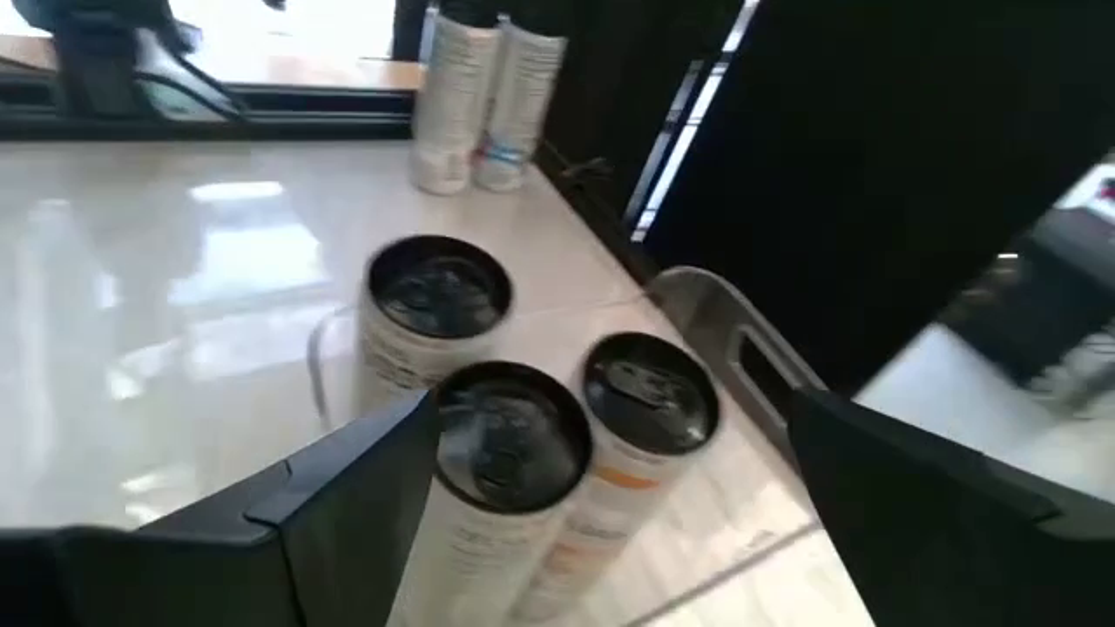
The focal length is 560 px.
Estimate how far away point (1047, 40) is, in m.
0.657
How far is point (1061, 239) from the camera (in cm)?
221.4
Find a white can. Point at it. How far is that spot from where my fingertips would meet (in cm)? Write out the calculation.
Where the fingertips would meet: at (621, 409), depth: about 10.9 cm
White can: at (436, 289), depth: about 20.7 cm
Ahead = object depth - fingertip depth = 20.7 - 10.9 = 9.8 cm
Right of the fingertips: about -5.9 cm
Down from the fingertips: about -2.7 cm
Straight-line distance = sqrt(ahead^2 + right^2 + down^2) = sqrt(9.8^2 + (-5.9)^2 + (-2.7)^2) = 11.8 cm
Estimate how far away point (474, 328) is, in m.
0.200
